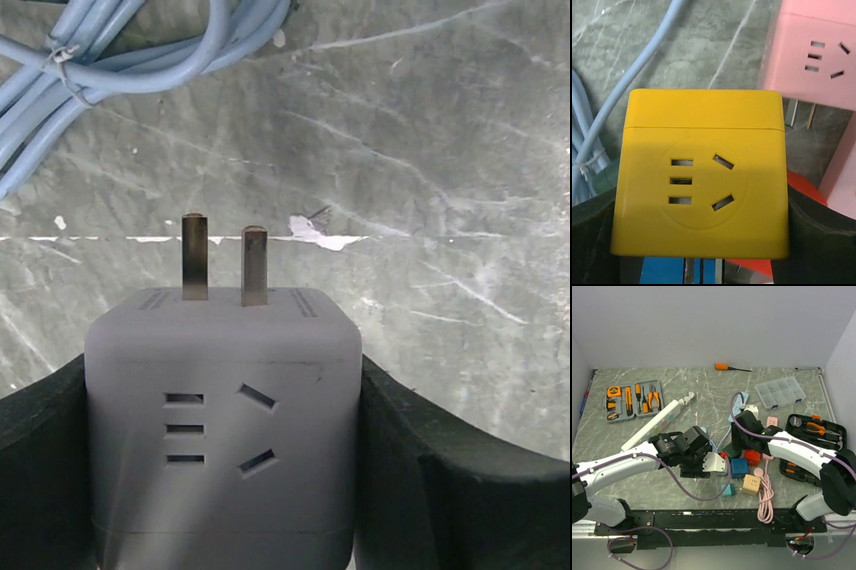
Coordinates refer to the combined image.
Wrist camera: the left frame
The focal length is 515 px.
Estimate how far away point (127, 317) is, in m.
0.11
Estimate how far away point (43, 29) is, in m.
0.22
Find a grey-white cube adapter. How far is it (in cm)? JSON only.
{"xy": [222, 416], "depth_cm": 10.1}
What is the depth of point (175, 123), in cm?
22.7
